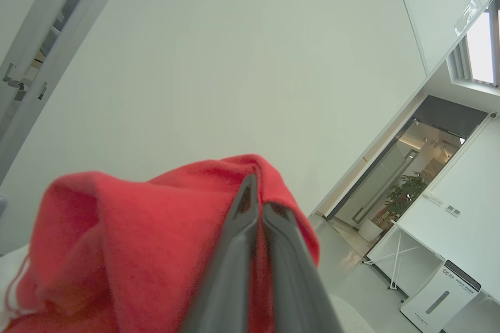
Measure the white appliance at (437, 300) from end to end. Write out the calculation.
Actual size ≈ 69.3 cm
Edges: (414, 324), (465, 273)
Size in the image = √((465 − 414)² + (324 − 273)²) = 72 px
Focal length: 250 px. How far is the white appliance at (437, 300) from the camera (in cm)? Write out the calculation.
Depth = focal length × actual size / size in the image = 250 × 69.3 / 72 = 240.6 cm
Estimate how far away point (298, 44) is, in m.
0.640
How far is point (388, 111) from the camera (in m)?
0.960
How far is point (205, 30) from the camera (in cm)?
52.5
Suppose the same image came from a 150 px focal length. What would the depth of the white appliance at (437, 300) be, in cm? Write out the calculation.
Depth = focal length × actual size / size in the image = 150 × 69.3 / 72 = 144.4 cm
